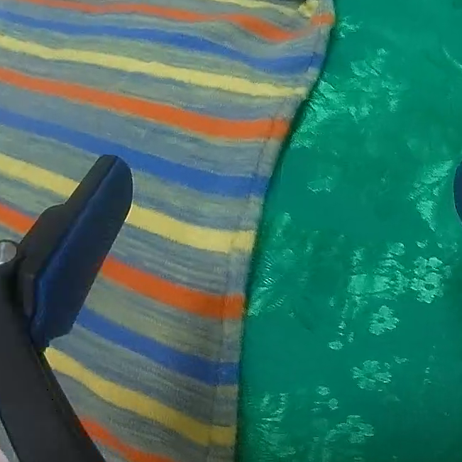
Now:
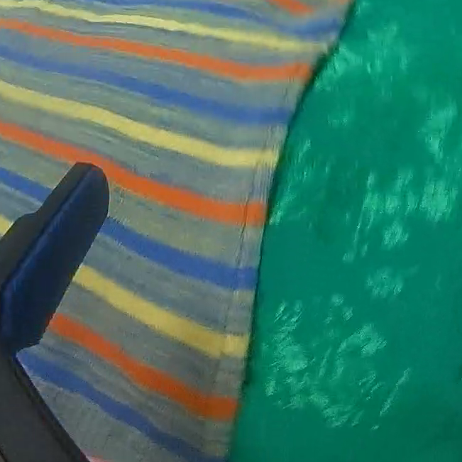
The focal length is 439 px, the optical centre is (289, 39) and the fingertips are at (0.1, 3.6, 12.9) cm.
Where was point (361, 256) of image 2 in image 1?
[349, 343]
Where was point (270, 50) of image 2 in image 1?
[242, 96]
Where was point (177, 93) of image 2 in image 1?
[139, 155]
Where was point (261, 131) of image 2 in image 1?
[235, 205]
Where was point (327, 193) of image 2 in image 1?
[310, 275]
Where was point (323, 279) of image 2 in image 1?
[309, 370]
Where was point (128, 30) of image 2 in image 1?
[84, 70]
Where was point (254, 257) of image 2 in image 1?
[235, 350]
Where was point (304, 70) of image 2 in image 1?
[280, 125]
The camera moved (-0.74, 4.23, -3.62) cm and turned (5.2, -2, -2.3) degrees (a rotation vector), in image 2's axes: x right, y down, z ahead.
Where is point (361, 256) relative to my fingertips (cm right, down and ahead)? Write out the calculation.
Same point in image 1: (349, 343)
Lens distortion: too large to triangulate
Depth by eye: about 16.6 cm
Right of the camera: about 3.0 cm
Down from the camera: about 9.1 cm
Offset = (right, down, depth) - fingertips = (3.0, 9.1, 16.6) - (0.1, 3.6, 12.9) = (2.9, 5.5, 3.7) cm
Between the fingers? no
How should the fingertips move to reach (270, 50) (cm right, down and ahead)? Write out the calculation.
Same point in image 1: (242, 96)
Lens distortion: small
Without the rotation = (242, 96) rotated by (-5.2, 2, 2.3) degrees = (254, 135)
Parallax in y = 135 - 50 = 85 px
Pixels from centre = 135 - 39 = 96 px
Depth = (focal length * move down - pixels from centre * move ahead) / parallax = (439 * 4.23 - 96 * (-3.62)) / 85 = (1856.97 - (-347.52)) / 85 = 2204.49 / 85 = 25.9 cm
Right of the camera = (x - centre x) * depth / focal length = (270 - 289) * 25.9 / 439 = -1.1 cm
Down from the camera = (y - centre y) * depth / focal length = (50 - 39) * 25.9 / 439 = 0.6 cm
Offset = (right, down, depth) - fingertips = (-1.1, 0.6, 25.9) - (0.1, 3.6, 12.9) = (-1.2, -3.0, 13.0) cm
Between the fingers? no
